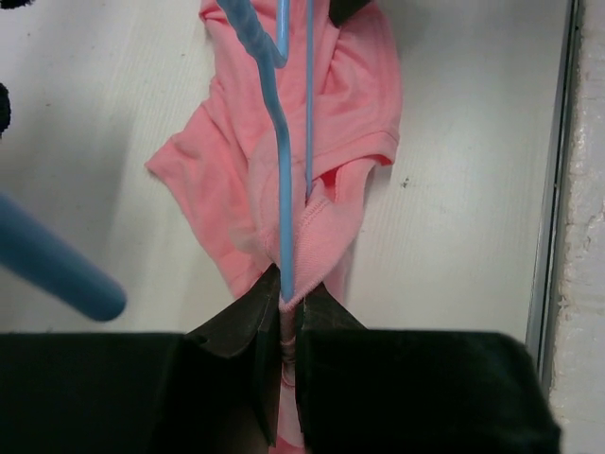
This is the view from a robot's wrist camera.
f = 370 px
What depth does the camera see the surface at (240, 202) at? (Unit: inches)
Estimated at 12.1 in.
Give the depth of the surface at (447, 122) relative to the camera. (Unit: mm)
321 mm.
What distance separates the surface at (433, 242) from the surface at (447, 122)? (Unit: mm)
Close to 105 mm.
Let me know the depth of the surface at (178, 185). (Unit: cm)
I'd estimate 31.8 cm.
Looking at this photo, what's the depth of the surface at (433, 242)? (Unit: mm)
I'd estimate 308 mm.
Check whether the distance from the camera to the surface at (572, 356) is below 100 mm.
no
